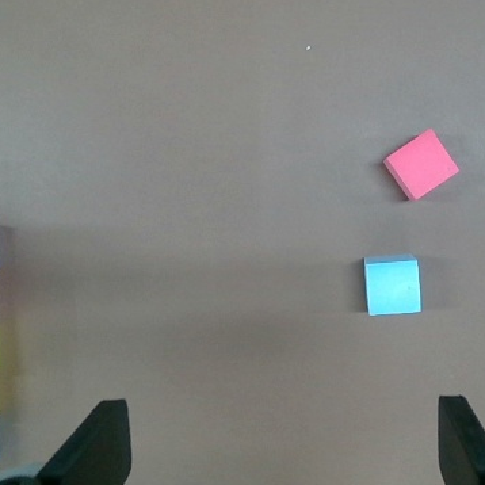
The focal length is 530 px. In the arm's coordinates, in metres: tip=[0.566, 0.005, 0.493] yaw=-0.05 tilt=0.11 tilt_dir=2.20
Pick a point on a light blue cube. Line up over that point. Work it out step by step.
Light blue cube: pixel (392, 278)
Where the gripper would land: (334, 251)
Error right in the picture ≈ 0.067 m
Error up in the picture ≈ -0.027 m
Picture right, in the arm's axes = (cos(yaw), sin(yaw)) = (cos(-0.05), sin(-0.05)) = (0.999, -0.050)
Picture up, in the arm's axes = (-sin(yaw), cos(yaw)) = (0.050, 0.999)
Move = error right × picture right + error up × picture up = 0.067 × (0.999, -0.050) + (-0.027) × (0.050, 0.999) = (0.066, -0.030) m
Target = tip + move = (0.566, 0.005) + (0.066, -0.030) = (0.632, -0.025) m
Length of the move = √(0.066² + (-0.030)²) = 0.072 m
Lined up to begin with (within 0.02 m)? 0.072 ≥ 0.02, so no
